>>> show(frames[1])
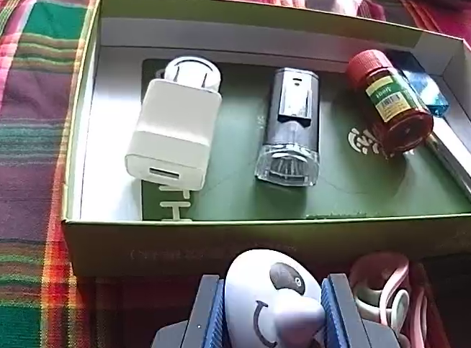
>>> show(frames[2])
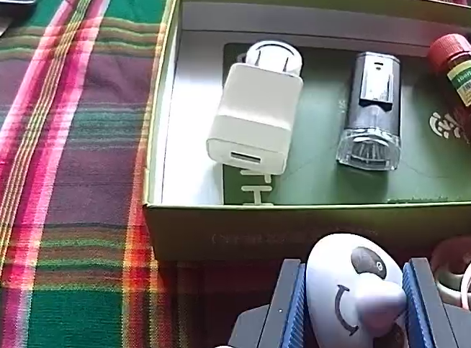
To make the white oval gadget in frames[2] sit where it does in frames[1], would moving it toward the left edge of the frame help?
yes
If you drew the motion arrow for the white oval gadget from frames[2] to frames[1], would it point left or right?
left
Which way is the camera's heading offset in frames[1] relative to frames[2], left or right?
right
